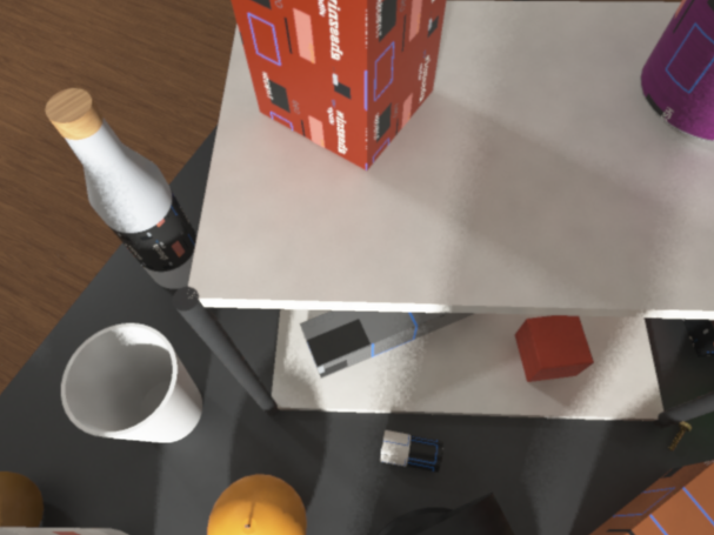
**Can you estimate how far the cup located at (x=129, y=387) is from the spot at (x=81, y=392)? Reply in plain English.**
My estimate is 6.4 cm.

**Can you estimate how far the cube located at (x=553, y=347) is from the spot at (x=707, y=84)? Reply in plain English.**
My estimate is 25.0 cm.

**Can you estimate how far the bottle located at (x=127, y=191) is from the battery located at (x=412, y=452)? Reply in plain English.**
My estimate is 30.9 cm.

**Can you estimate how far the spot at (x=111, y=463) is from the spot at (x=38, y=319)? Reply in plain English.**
My estimate is 97.7 cm.

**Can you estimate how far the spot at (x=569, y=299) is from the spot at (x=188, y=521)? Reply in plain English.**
My estimate is 37.1 cm.

